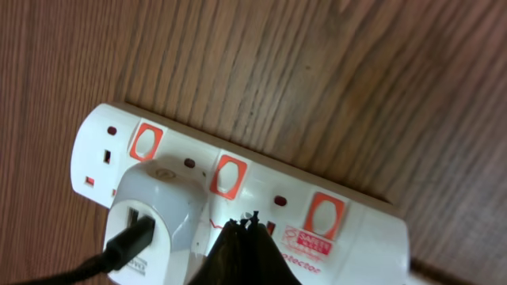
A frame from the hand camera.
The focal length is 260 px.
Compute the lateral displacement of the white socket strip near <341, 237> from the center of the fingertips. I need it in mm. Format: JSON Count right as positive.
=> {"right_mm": 45}
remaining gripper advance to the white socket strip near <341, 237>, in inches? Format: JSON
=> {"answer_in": 1.0}
